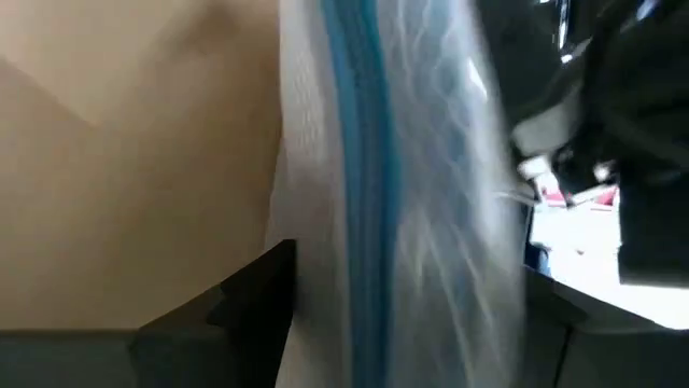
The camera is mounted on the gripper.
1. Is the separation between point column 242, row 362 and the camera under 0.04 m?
no
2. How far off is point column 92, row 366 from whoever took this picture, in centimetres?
It's about 3.6 cm away.
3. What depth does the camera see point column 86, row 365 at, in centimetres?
It's about 3.6 cm away.
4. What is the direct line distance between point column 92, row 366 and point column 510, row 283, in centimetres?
Estimated: 7.4 cm.
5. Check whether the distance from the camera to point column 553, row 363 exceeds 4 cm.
yes
